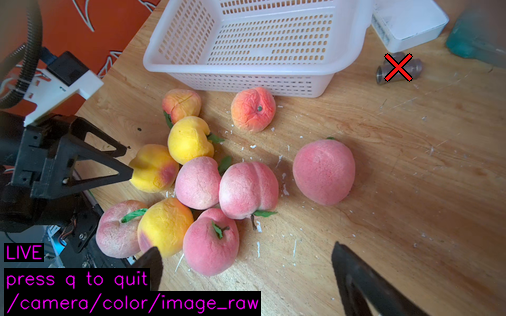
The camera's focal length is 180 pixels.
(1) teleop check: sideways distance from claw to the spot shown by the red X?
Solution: right 21.2 cm
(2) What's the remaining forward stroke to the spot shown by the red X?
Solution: 21.6 cm
